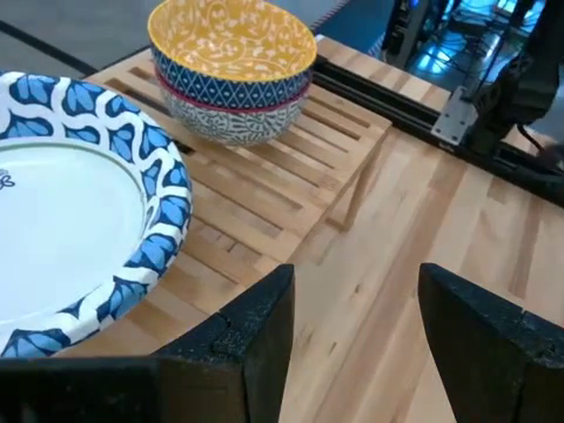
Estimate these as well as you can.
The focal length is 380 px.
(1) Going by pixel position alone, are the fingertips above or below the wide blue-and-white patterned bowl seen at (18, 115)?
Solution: The fingertips appear below the wide blue-and-white patterned bowl seen at (18, 115) in the photo.
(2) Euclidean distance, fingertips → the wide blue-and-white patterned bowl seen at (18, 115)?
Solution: My estimate: 25 centimeters.
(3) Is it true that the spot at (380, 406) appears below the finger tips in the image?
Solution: Yes.
